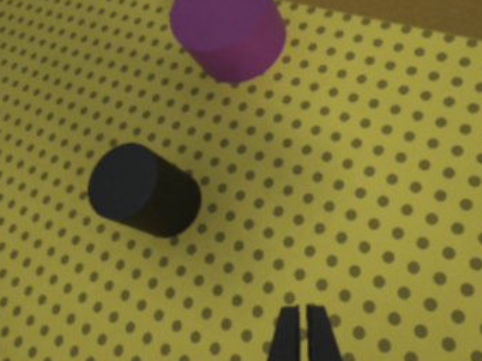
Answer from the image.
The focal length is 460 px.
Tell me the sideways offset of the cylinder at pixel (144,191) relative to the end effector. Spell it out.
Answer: two inches left
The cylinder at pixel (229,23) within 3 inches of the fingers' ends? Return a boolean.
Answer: false
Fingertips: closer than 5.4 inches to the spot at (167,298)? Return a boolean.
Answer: true
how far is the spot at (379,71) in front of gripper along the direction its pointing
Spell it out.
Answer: three inches
